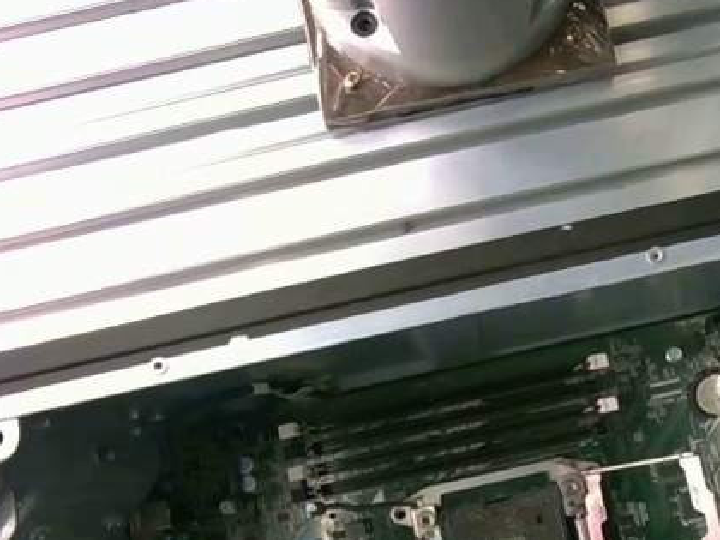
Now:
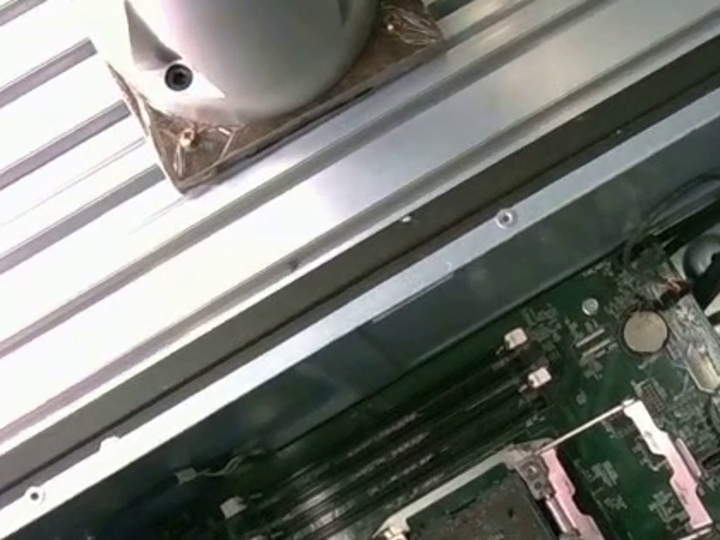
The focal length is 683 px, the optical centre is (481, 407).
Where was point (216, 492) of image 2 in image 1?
[280, 413]
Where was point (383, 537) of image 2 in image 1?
[414, 504]
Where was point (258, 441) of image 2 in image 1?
[329, 378]
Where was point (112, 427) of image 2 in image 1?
[245, 327]
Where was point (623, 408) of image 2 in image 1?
[679, 458]
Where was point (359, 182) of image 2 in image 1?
[489, 172]
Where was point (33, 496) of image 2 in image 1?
[157, 365]
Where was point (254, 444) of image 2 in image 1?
[325, 380]
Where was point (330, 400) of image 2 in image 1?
[409, 363]
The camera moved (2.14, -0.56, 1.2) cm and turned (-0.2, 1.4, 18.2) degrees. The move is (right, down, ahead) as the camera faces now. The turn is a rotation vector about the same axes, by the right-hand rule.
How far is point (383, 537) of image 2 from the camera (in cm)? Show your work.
Match in image 1: (414, 504)
Lens distortion: small
Corrected for the turn = (414, 504) rotated by (0.2, -1.4, -18.2) degrees = (431, 521)
Disparity in x = 431 - 383 = 48 px
Pixels from centre = 431 - 481 = -50 px
Depth = (focal length * move right - pixels from centre * move ahead) / disparity = (683 * 2.14 - (-50) * 1.2) / 48 = (1461.62 - (-60)) / 48 = 1521.62 / 48 = 31.7 cm
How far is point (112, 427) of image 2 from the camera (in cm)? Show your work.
Match in image 1: (245, 327)
Lens distortion: small
Corrected for the turn = (245, 327) rotated by (0.2, -1.4, -18.2) degrees = (213, 405)
Disparity in x = 213 - 112 = 101 px
Pixels from centre = 213 - 481 = -268 px
Depth = (focal length * move right - pixels from centre * move ahead) / disparity = (683 * 2.14 - (-268) * 1.2) / 101 = (1461.62 - (-321.6)) / 101 = 1783.22 / 101 = 17.7 cm
